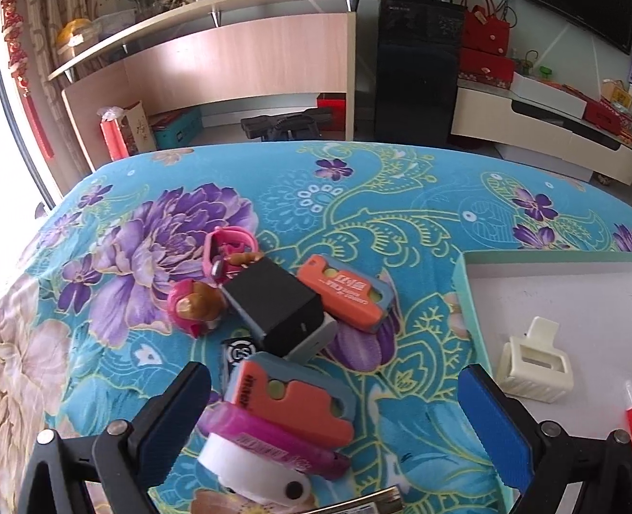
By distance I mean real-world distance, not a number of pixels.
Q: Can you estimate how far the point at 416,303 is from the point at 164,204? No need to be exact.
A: 0.30 m
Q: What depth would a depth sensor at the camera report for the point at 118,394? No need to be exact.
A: 0.17 m
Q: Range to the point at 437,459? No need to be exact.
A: 0.13 m
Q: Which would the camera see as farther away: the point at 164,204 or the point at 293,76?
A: The point at 293,76
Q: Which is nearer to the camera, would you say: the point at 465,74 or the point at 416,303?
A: The point at 416,303
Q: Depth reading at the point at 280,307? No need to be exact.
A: 0.16 m
